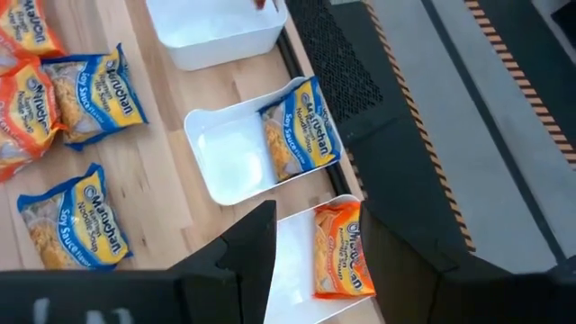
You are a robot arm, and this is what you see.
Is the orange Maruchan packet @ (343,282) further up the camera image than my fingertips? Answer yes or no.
No
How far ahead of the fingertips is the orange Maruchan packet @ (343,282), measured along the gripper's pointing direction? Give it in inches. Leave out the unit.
8.0
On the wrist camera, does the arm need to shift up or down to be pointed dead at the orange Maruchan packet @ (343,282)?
down
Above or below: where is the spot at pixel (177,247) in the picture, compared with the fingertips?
Below
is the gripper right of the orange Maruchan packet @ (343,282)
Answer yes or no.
No
